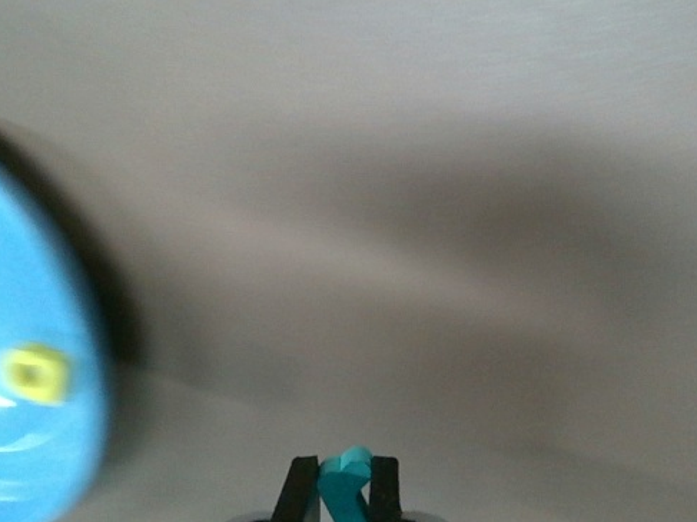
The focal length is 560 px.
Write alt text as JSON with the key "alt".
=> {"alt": "A black gripper holds a small teal piece over a plain grey surface, with a round blue dish holding a yellow piece at the left."}
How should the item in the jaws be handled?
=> Keep a steady, gentle grip on it so it doesn't slip or twist out, and lower it before letting go.
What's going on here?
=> A gripper with black fingers is holding a small teal piece above a plain greyish surface. At the left, partly out of view, is a shiny blue dish with a yellow piece on it. The picture is blurry, and soft shadows fall across the surface.
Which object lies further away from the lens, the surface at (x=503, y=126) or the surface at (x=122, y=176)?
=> surface at (x=122, y=176)
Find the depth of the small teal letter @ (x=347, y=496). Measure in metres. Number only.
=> 0.145
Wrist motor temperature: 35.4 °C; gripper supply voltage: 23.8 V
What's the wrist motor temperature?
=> 35.4 °C
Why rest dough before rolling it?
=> Resting lets the gluten relax, so the dough rolls out more easily without springing back.
